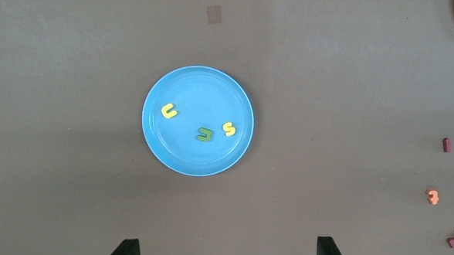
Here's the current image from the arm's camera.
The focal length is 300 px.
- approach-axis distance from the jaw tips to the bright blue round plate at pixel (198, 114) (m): 0.39
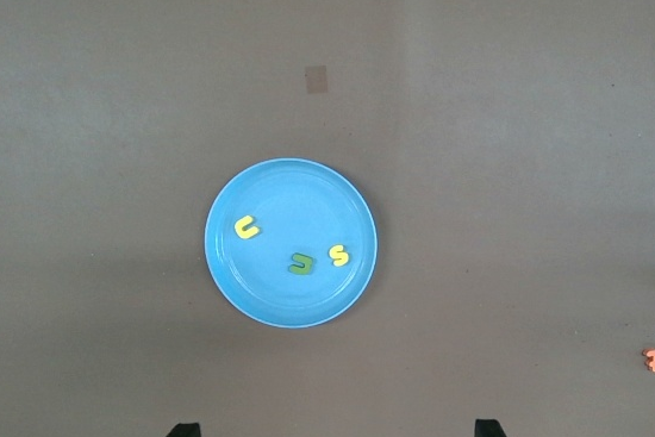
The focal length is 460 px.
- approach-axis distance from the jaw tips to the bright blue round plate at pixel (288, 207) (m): 0.39
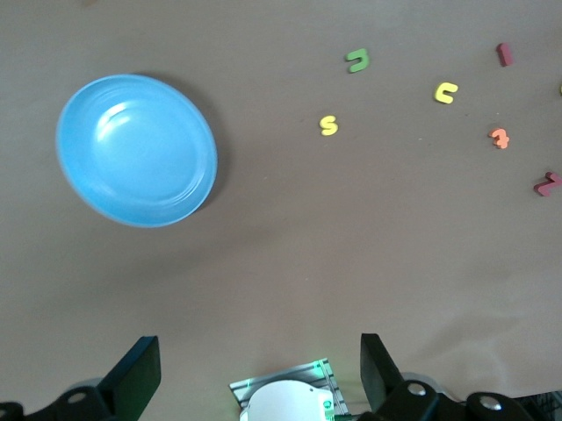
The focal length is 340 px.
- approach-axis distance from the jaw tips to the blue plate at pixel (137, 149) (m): 0.30
